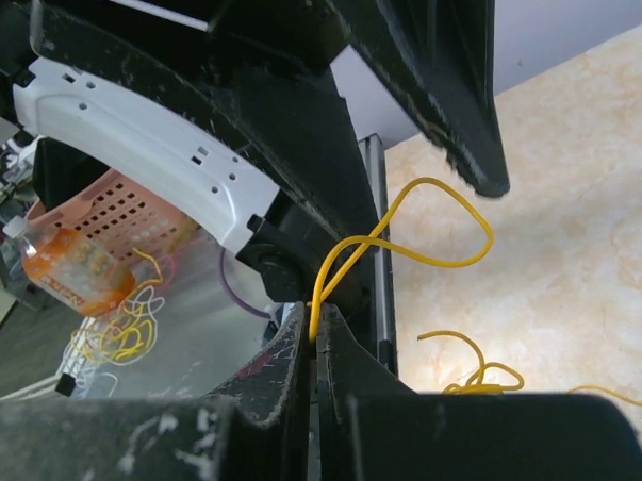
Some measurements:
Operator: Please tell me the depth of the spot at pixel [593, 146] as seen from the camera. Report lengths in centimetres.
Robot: 43.0 centimetres
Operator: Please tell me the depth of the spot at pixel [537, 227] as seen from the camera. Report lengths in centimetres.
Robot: 40.6 centimetres
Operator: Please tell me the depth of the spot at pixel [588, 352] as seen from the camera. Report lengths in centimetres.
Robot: 31.1 centimetres
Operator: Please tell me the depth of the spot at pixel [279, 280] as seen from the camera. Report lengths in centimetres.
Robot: 38.2 centimetres
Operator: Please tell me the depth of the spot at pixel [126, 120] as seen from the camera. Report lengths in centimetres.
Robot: 34.6 centimetres
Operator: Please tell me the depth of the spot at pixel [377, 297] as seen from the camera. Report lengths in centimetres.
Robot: 45.6 centimetres
